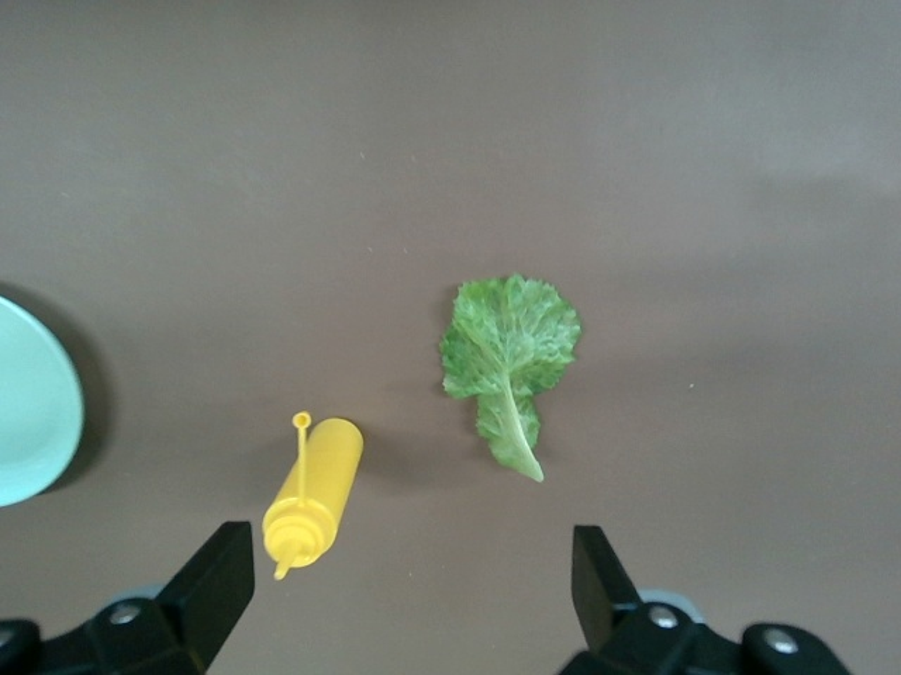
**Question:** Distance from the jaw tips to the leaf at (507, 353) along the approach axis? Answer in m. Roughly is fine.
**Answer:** 0.29 m

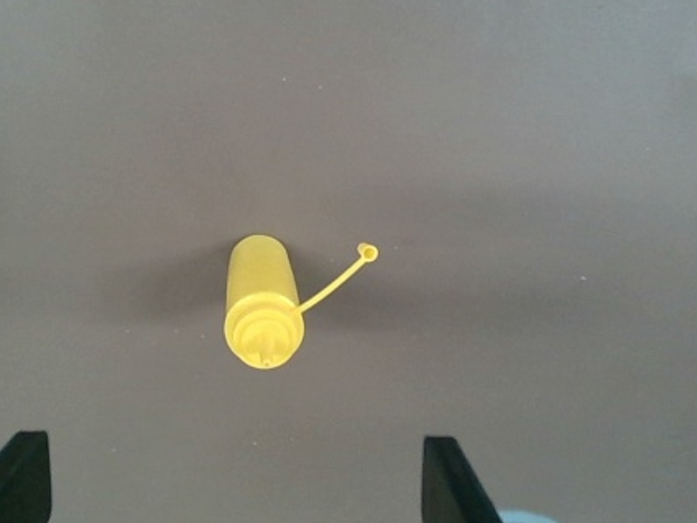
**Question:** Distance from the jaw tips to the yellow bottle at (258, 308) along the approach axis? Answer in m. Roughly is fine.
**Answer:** 0.20 m

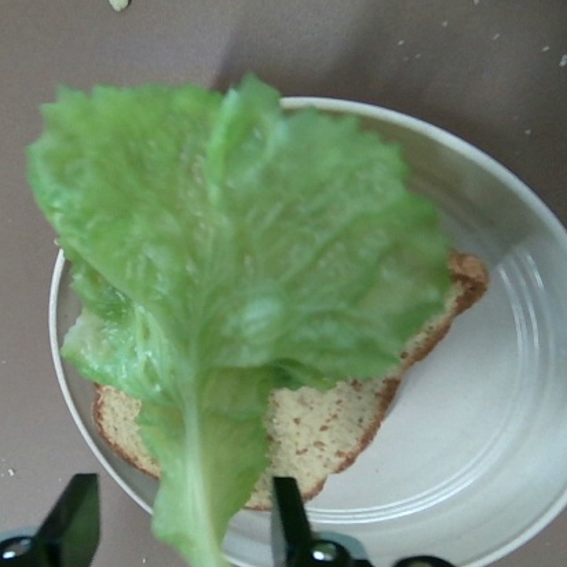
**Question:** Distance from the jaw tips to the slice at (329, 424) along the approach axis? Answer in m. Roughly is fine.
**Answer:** 0.03 m

